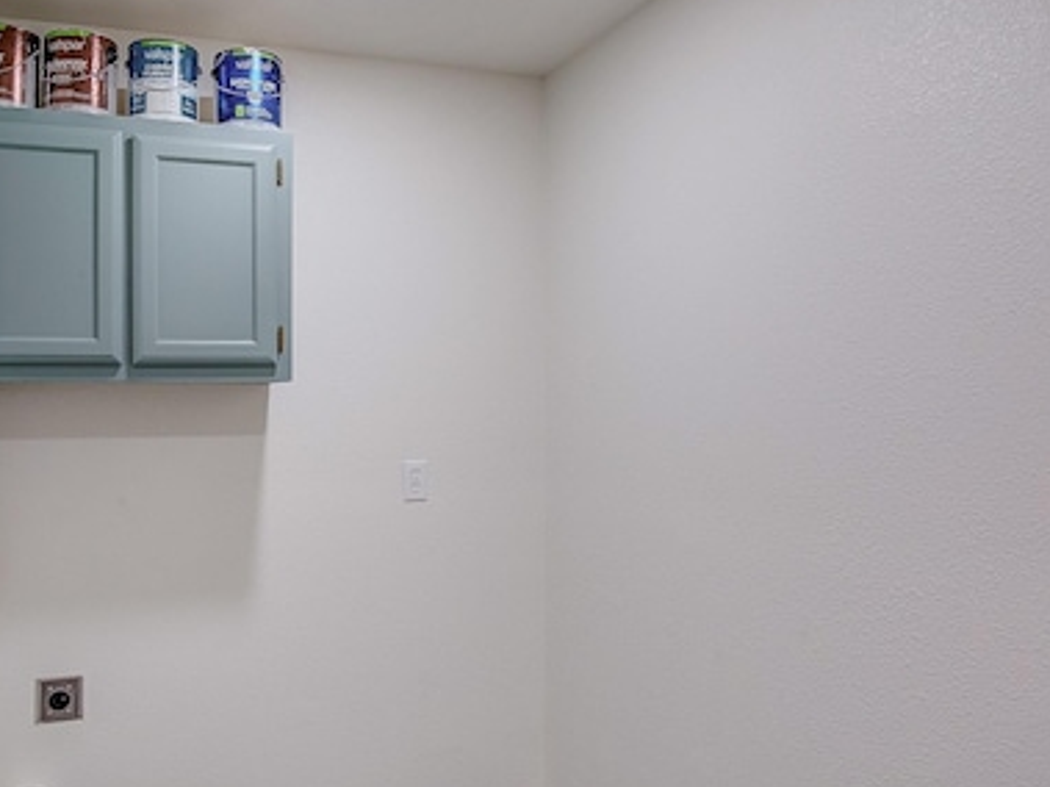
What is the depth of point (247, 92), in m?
2.37
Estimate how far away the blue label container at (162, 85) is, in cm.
228.9
